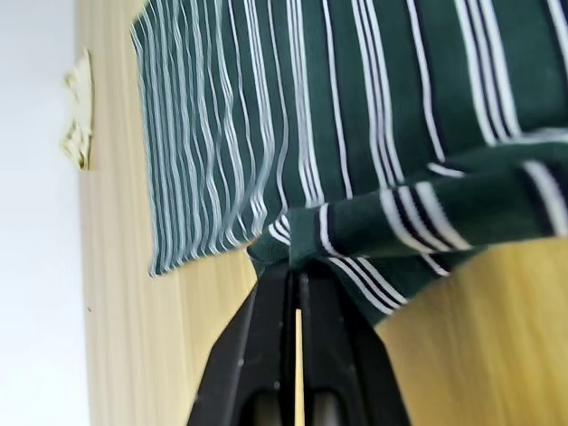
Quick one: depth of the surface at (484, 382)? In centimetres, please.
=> 9.6 cm.
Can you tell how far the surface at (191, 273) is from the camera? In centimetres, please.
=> 25.7 cm.
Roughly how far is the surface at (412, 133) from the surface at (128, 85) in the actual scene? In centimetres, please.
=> 42.6 cm.
